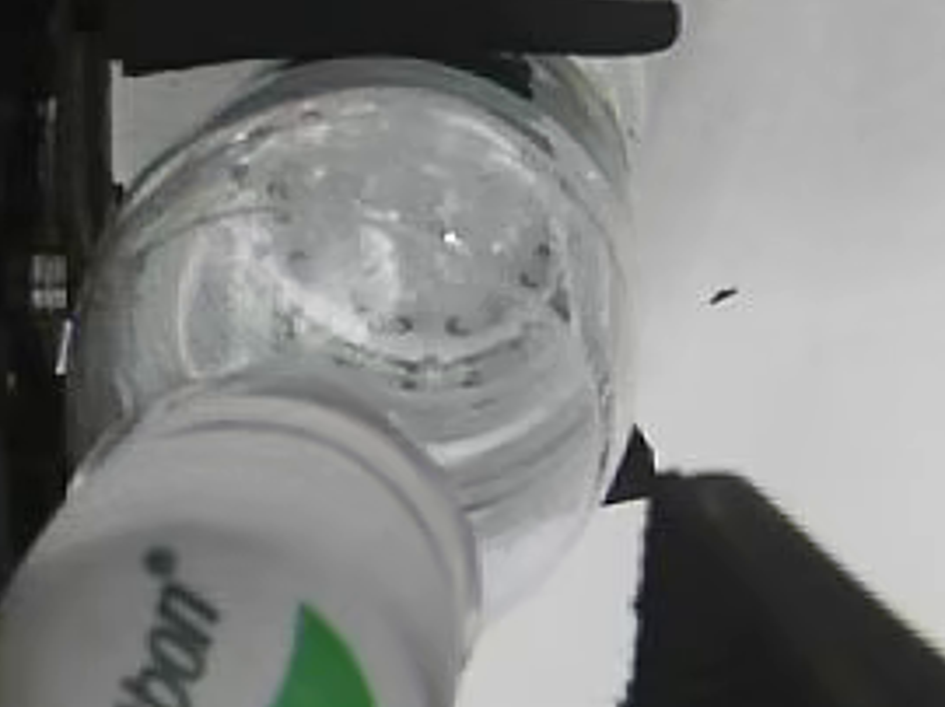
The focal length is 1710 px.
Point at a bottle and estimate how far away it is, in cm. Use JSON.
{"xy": [355, 330], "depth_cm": 16.0}
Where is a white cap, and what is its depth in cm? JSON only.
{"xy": [229, 628], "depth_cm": 11.1}
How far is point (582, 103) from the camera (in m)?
0.229
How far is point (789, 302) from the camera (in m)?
0.279
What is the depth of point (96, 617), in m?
0.113
